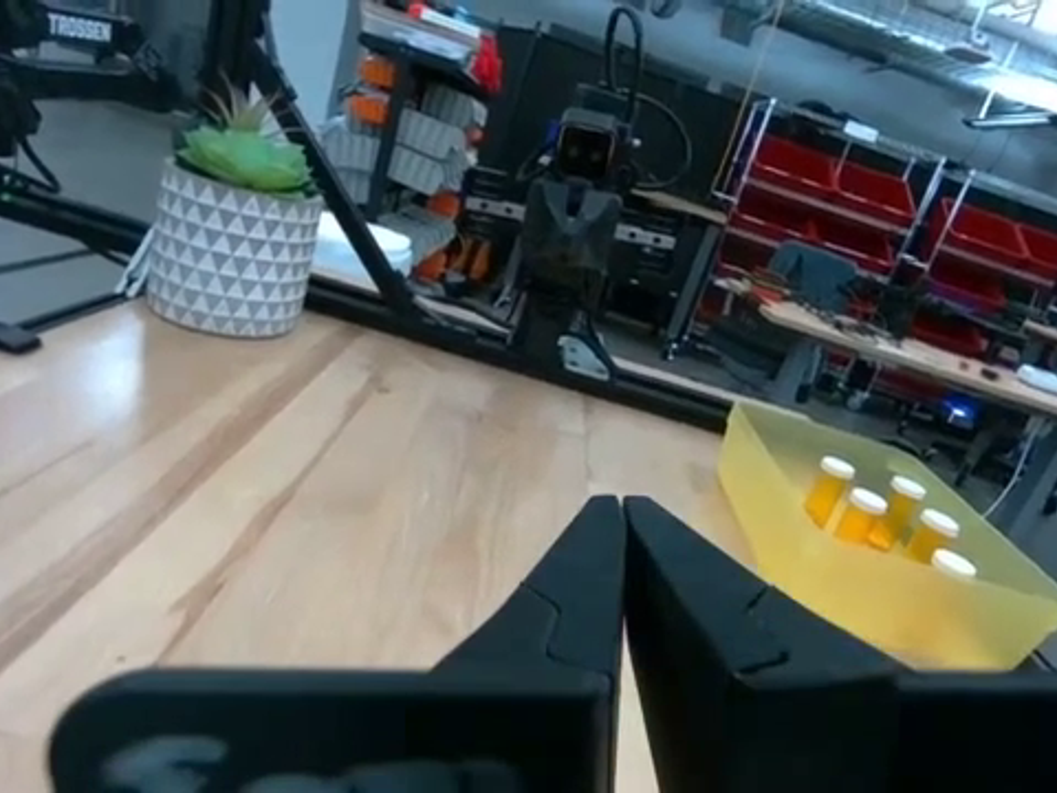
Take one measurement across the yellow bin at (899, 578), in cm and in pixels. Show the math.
True size ≈ 26.9 cm
Edges: (723, 441), (1034, 649)
Size in the image = √((1034 - 723)² + (649 - 441)²) = 374 px
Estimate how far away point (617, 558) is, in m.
0.08
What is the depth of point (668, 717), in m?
0.08
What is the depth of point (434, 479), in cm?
49.3
